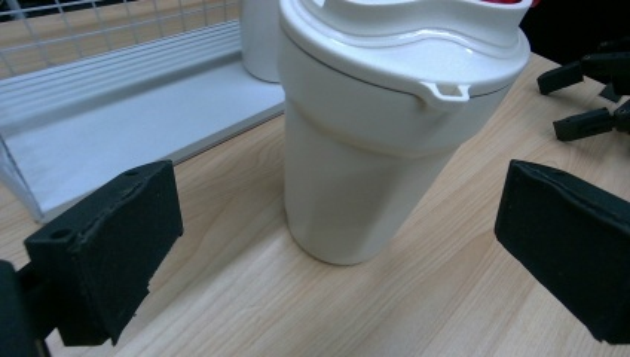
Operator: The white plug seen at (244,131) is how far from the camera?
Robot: I don't see any white plug in this image.
